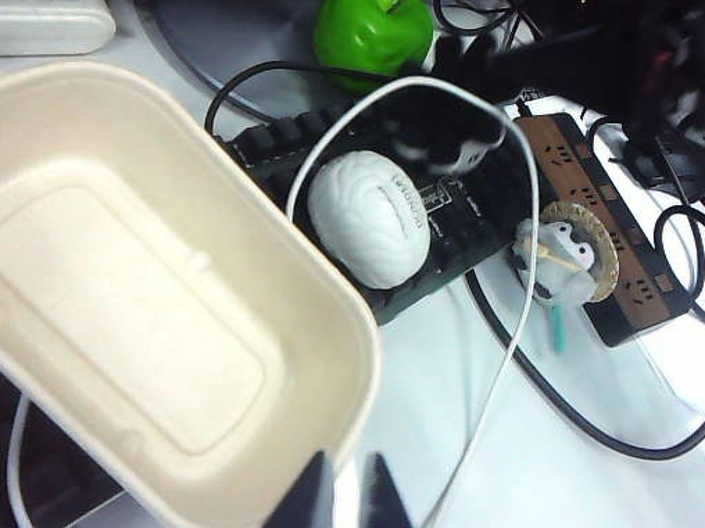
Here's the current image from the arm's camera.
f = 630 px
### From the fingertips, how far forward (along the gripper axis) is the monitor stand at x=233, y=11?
0.388 meters

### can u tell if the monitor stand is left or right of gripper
left

